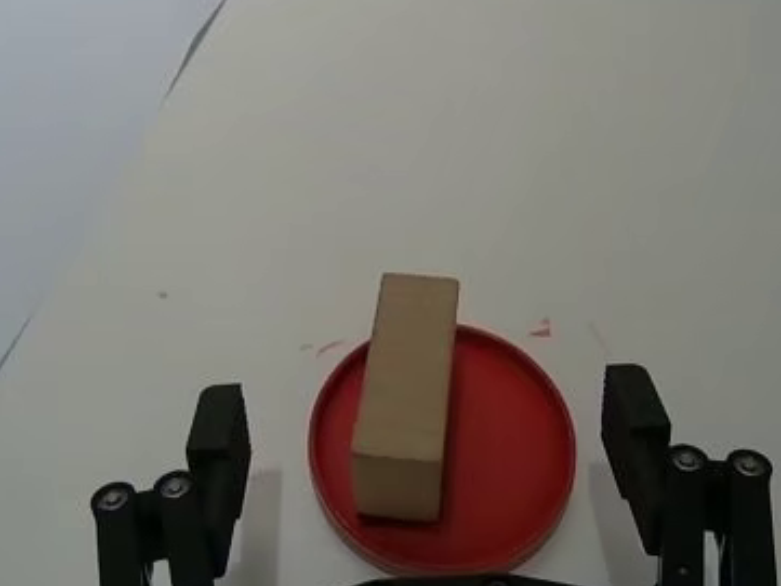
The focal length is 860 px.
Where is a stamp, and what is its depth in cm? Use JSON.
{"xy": [405, 392], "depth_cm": 18.6}
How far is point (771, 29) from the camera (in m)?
0.333
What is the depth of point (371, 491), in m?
0.185
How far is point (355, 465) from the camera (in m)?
0.179
